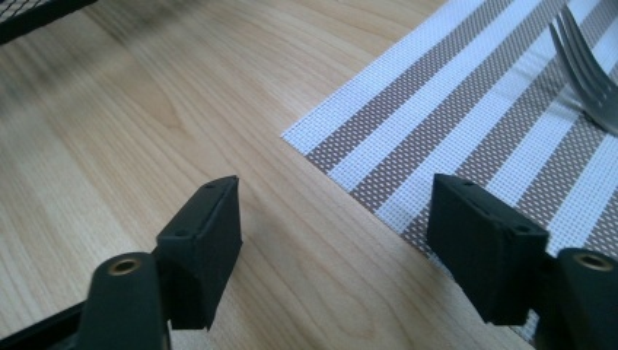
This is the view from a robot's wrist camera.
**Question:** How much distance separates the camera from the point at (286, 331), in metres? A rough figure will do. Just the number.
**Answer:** 0.09

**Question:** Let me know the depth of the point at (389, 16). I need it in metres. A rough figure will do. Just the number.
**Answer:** 0.16

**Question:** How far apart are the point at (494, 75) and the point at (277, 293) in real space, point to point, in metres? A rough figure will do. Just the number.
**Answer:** 0.13

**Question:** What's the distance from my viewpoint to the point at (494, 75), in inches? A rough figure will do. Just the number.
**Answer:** 5

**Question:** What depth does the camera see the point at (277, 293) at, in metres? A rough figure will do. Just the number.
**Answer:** 0.10

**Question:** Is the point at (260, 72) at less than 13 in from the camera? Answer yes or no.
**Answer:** yes

